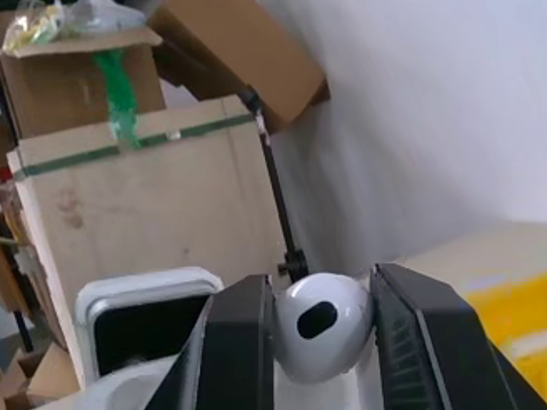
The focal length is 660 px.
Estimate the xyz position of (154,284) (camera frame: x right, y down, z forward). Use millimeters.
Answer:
(-39, 26, 214)

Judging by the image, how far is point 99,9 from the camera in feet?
3.49

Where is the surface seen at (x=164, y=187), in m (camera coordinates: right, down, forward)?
(-0.182, -0.028, 1.103)

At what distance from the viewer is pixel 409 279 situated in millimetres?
87

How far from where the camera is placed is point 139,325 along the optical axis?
0.21m

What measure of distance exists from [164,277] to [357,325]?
0.449ft

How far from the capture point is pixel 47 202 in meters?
1.03

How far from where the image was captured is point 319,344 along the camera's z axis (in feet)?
0.31

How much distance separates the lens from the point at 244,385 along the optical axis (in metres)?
0.07

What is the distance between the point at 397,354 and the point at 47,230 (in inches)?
40.12

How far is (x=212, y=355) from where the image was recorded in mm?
71

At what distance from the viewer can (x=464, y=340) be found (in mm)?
71

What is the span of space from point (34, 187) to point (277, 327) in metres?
1.00

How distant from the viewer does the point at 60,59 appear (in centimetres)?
104.1

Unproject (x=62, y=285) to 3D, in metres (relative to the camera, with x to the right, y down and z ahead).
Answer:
(-0.332, 0.128, 1.036)

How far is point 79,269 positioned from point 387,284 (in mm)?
1021
